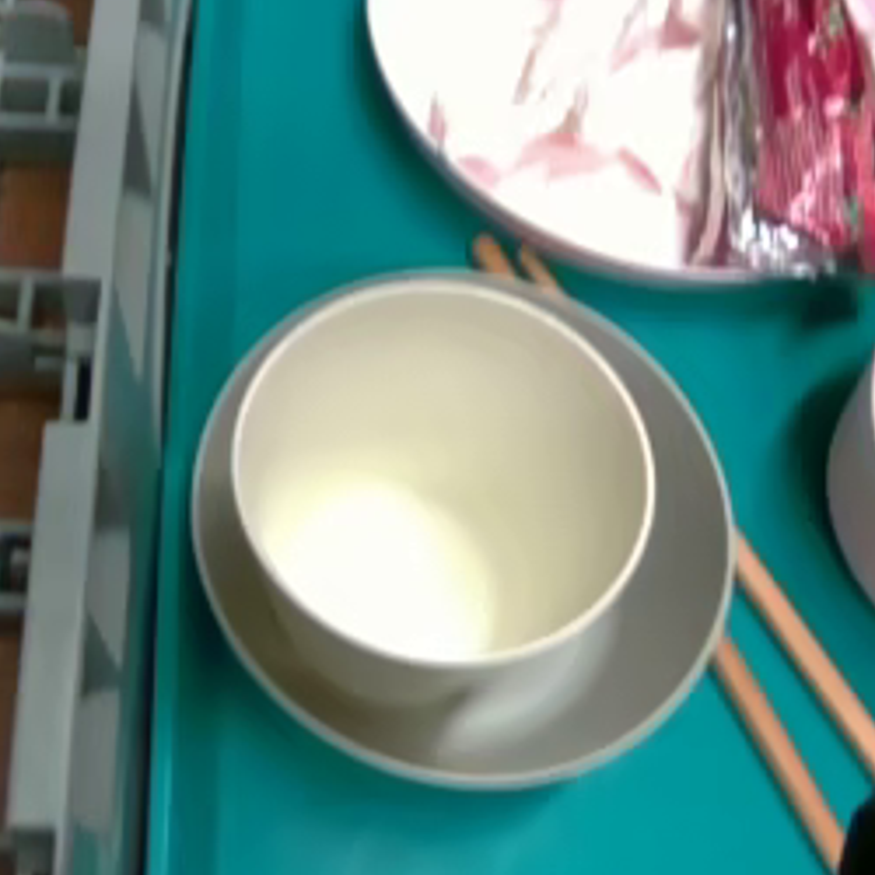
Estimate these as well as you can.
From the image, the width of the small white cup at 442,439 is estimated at 8 cm.
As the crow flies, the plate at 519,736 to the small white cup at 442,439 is 7 cm.
